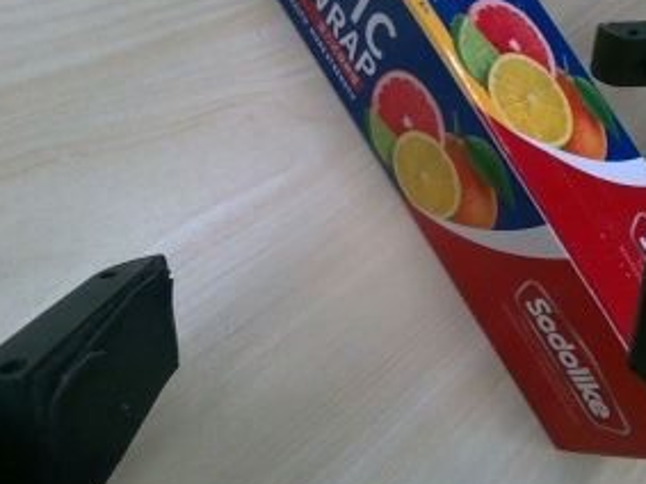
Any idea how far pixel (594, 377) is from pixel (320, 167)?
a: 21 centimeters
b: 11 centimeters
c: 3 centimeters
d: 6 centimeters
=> b
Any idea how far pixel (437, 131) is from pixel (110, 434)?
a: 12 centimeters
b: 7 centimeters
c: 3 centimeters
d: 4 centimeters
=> a
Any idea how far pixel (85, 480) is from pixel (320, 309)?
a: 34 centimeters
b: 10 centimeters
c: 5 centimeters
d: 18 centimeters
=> b
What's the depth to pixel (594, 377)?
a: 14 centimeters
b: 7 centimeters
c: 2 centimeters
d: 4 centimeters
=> a
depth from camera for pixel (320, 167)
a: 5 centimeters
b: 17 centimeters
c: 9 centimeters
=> b
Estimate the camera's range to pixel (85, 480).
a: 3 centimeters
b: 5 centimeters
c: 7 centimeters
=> c
